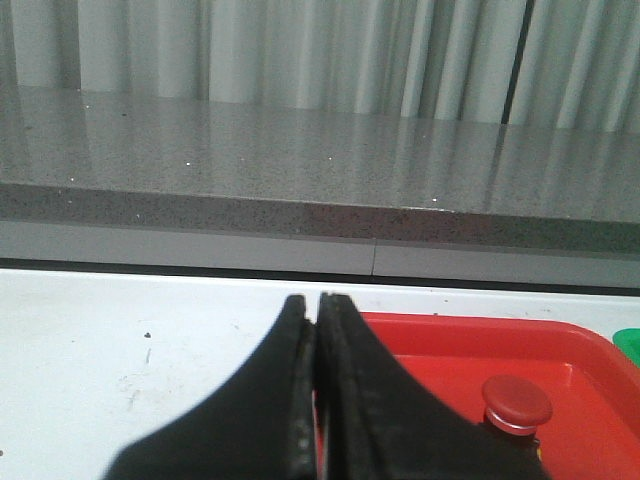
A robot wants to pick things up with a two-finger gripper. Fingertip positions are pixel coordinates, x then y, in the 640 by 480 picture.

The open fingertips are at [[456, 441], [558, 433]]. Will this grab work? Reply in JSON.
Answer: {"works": true}

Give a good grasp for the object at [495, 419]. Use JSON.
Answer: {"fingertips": [[456, 415], [562, 458]]}

